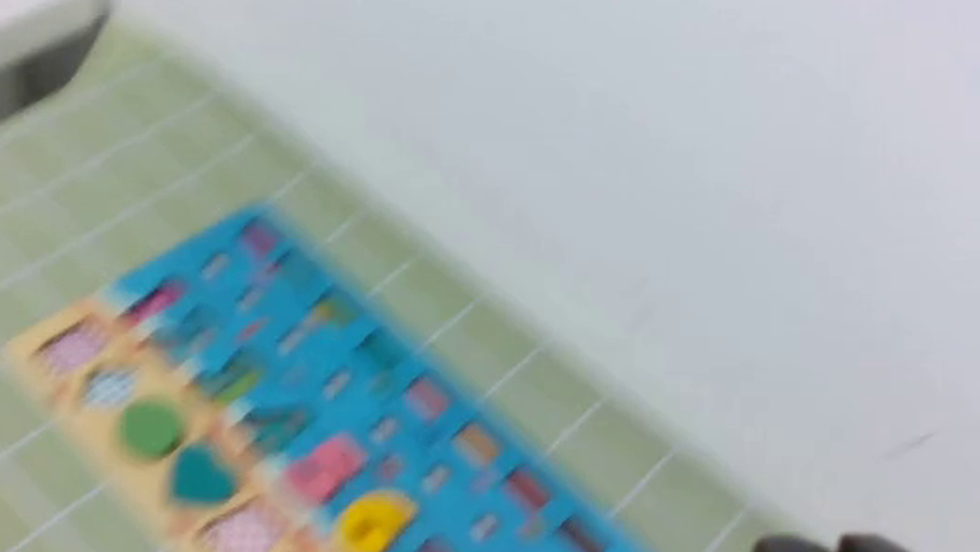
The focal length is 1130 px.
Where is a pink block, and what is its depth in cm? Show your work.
Position in the image: (318, 474)
Edges: (299, 490), (355, 443)
Span in the image = sqrt((355 - 299)**2 + (490 - 443)**2) = 73 px
Real span ~ 4.1 cm
Distance = focal length * real span / span in the image = 1130 * 4.1 / 73 = 63.5 cm
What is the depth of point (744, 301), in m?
0.579
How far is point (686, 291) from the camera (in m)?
0.602
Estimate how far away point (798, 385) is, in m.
0.588
